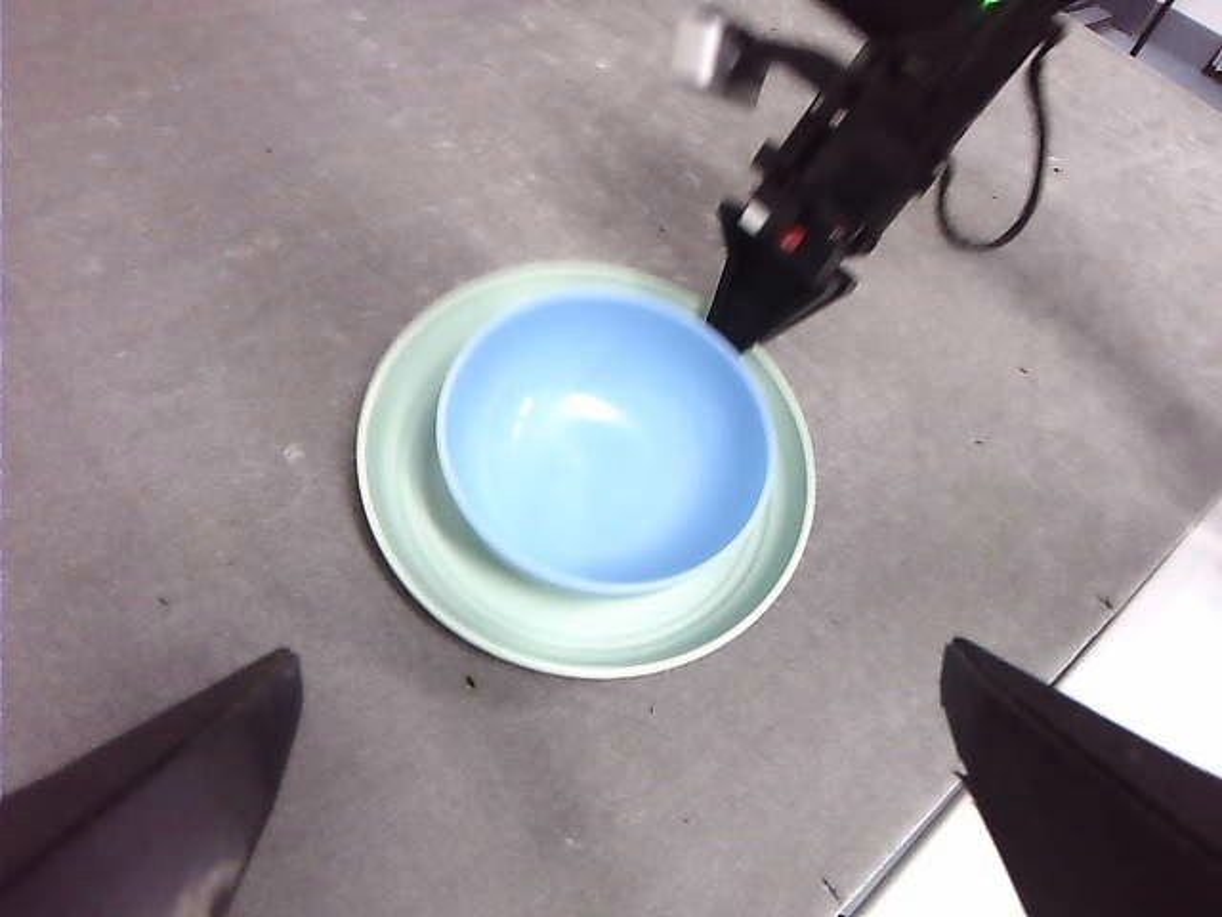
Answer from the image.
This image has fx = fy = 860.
Let's figure out how wide the blue bowl @ (604, 425) is. Measure in mm.

To fit around the blue bowl @ (604, 425), the fingers should spread 150 millimeters.

